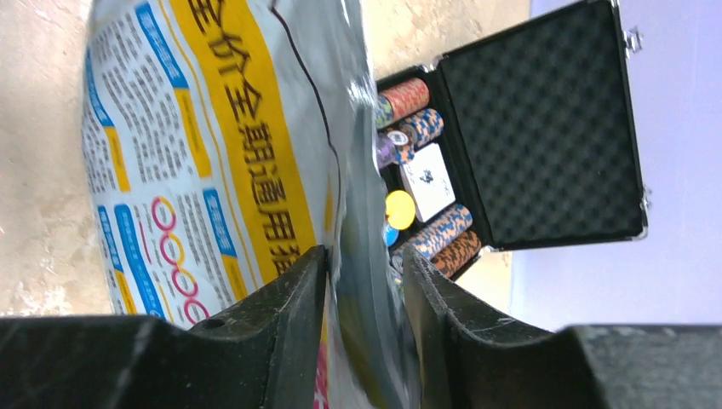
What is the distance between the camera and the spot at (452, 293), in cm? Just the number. 9.6
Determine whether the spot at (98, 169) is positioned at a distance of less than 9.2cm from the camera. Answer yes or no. No.
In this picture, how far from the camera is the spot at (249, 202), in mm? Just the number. 158
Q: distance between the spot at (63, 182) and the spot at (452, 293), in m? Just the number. 0.339
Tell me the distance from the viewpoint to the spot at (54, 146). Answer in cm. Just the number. 29.3
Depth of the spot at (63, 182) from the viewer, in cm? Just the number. 29.7
